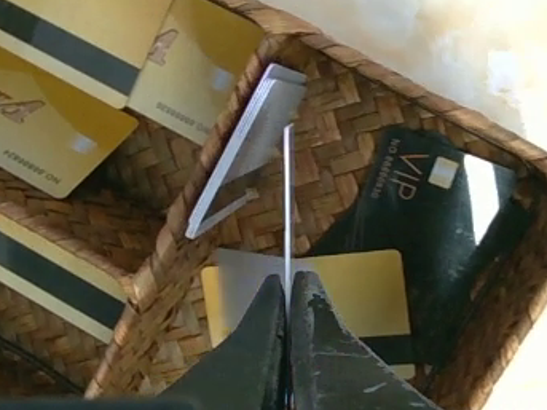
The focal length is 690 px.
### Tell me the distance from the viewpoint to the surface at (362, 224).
27.4 cm.

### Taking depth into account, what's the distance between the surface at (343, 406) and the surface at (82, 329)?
24.7 cm.

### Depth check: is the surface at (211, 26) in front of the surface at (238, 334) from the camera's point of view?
No.

